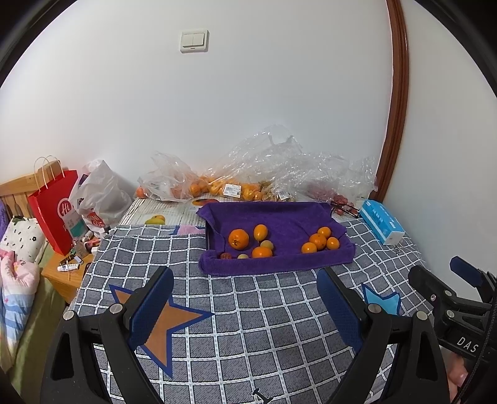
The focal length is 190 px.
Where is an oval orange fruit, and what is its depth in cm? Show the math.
Location: (239, 237)
Edges: (231, 231), (246, 246)
Span in the image = sqrt((246 - 231)^2 + (246 - 231)^2) = 21 px
True span: about 4.4 cm
Depth = focal length * true span / span in the image = 190 * 4.4 / 21 = 39.8 cm
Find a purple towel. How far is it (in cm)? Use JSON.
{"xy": [290, 222], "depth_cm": 50.8}
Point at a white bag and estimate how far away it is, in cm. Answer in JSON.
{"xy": [97, 198], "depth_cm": 48.8}
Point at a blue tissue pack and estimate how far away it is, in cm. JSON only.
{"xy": [387, 229], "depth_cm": 42.7}
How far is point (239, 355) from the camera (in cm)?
22.0
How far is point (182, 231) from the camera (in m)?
0.442
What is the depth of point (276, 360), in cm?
21.5
